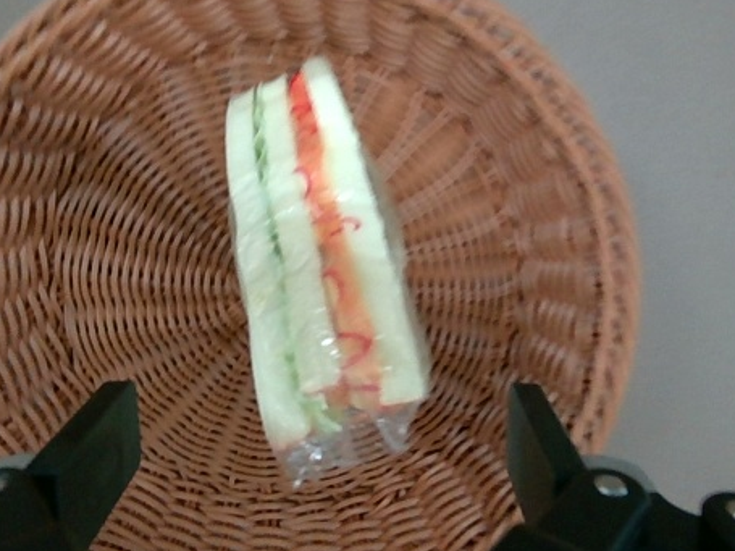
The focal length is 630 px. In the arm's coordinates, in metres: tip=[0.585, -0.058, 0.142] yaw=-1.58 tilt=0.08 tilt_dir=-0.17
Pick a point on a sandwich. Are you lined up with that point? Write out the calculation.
Sandwich: pixel (317, 267)
Where the gripper would land: (330, 373)
Error right in the image ~ -0.004 m
Error up in the image ~ 0.026 m
Image right, in the arm's axes = (cos(yaw), sin(yaw)) = (cos(-1.58), sin(-1.58)) = (-0.009, -1.000)
Image up, in the arm's axes = (-sin(yaw), cos(yaw)) = (1.000, -0.009)
Move = error right * image right + error up * image up = -0.004 * (-0.009, -1.000) + 0.026 * (1.000, -0.009) = (0.026, 0.004) m
New position = tip + move = (0.585, -0.058) + (0.026, 0.004) = (0.611, -0.054) m
Length of the move = sqrt(0.026**2 + 0.004**2) = 0.026 m
Lined up (within 0.02 m)? 0.026 >= 0.02, so no
